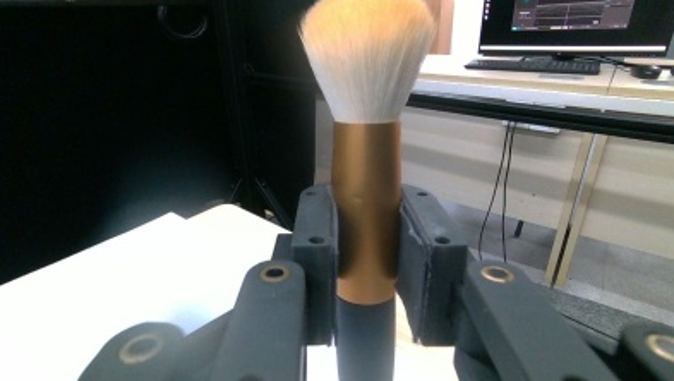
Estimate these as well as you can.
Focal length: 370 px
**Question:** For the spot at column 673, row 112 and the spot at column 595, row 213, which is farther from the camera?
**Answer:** It's the spot at column 595, row 213.

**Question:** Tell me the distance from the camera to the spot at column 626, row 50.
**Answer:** It's roughly 50.9 inches from the lens.

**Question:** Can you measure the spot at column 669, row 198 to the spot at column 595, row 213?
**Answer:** It comes to 7.2 inches.

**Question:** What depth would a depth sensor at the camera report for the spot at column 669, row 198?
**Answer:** Depth: 42.3 inches.

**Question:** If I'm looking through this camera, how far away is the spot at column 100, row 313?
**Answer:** Roughly 15.5 inches.

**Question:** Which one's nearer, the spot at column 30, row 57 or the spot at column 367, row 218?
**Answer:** The closer one is the spot at column 367, row 218.

